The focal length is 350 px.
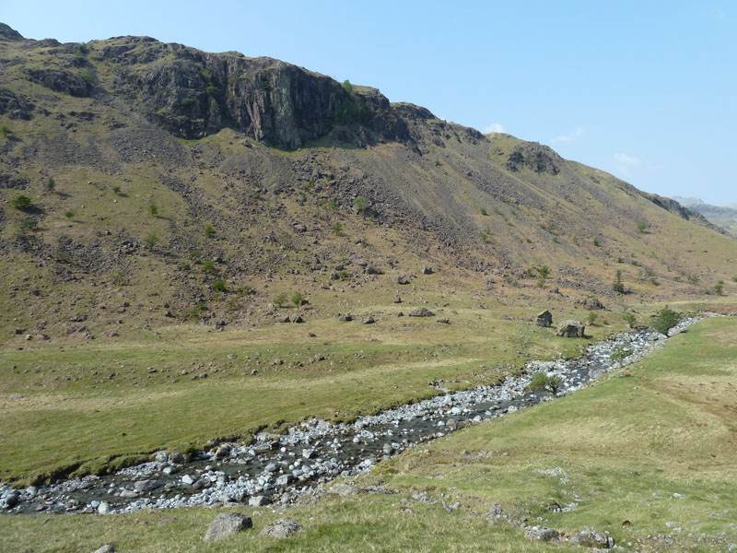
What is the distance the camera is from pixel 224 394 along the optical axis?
43.4m

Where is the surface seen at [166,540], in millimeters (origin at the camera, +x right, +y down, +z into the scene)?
(-9219, 12034, 15734)

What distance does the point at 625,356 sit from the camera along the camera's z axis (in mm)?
58969

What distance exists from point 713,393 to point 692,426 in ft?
37.3

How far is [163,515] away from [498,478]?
21.0m

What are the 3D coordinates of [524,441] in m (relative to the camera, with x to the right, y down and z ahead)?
(13.77, 14.50, 30.44)

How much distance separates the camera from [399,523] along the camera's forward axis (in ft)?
48.9

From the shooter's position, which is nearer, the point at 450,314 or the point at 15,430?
the point at 15,430

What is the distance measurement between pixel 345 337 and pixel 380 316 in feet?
40.6

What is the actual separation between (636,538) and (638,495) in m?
6.48

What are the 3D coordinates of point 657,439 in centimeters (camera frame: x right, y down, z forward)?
(2322, 1307, 2775)

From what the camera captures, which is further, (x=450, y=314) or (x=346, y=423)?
(x=450, y=314)

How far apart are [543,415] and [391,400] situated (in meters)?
16.5

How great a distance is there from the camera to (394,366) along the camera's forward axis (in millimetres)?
54031

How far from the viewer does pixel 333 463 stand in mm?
29156

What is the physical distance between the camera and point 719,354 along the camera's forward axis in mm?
49906

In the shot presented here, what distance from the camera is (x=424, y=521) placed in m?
15.5

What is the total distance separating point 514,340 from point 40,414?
2726 inches

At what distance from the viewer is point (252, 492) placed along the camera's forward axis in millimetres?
25078

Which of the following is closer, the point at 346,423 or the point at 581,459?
the point at 581,459

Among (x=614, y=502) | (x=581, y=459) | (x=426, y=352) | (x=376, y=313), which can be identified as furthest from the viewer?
(x=376, y=313)

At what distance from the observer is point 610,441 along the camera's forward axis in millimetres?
28703

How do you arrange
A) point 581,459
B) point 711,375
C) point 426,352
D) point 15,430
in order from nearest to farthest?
point 581,459
point 15,430
point 711,375
point 426,352
